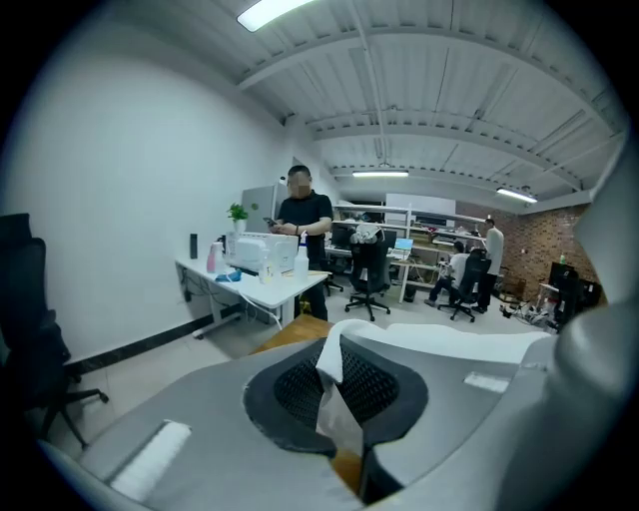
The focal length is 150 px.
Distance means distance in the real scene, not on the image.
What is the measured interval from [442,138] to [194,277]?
3.44m

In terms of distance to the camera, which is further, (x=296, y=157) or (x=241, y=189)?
(x=296, y=157)

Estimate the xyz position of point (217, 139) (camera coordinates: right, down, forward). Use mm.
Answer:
(-1008, -1144, 1036)

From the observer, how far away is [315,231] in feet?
3.50

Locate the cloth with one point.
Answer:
(330, 361)

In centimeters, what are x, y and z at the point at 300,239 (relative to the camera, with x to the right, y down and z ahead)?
(-16.5, -14.2, 109.7)

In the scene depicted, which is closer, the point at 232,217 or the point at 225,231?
the point at 232,217

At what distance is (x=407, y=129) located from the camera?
159.2 cm

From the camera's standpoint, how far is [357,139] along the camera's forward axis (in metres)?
2.21

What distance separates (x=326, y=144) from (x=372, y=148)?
2.903 feet

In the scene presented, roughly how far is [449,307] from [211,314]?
3461 mm

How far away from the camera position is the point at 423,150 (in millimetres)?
2069

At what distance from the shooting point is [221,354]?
99.0 centimetres

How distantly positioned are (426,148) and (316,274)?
116.85 inches

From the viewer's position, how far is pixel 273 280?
2.471ft

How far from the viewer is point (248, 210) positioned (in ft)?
4.75

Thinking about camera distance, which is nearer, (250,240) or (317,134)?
(250,240)

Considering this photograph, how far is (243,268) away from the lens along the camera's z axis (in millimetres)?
916
